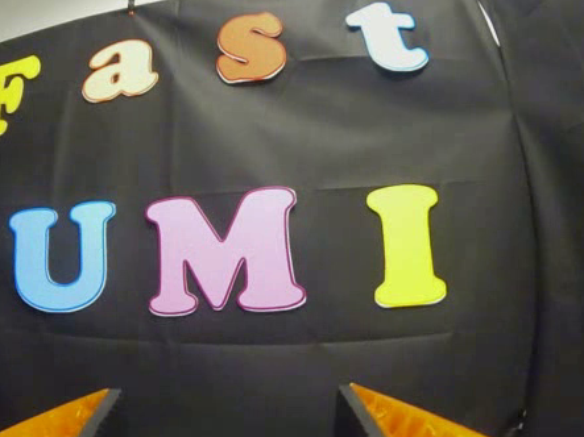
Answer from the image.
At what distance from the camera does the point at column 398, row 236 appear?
Roughly 35.7 in.

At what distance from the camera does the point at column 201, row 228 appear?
Roughly 37.2 in.

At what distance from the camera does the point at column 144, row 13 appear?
Roughly 47.8 in.

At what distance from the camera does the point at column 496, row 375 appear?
Roughly 32.1 in.

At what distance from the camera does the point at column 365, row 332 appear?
Roughly 33.7 in.

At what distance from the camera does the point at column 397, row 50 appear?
Roughly 41.4 in.

